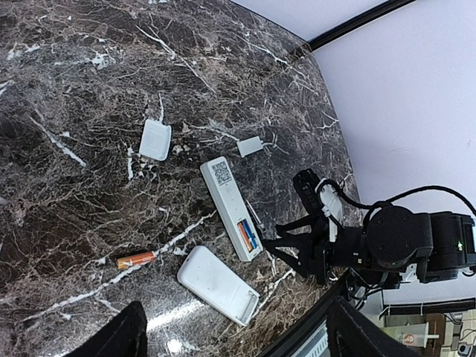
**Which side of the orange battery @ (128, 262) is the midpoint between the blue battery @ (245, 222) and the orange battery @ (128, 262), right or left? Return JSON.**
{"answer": "right"}

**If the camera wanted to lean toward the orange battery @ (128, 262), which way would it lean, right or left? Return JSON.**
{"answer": "left"}

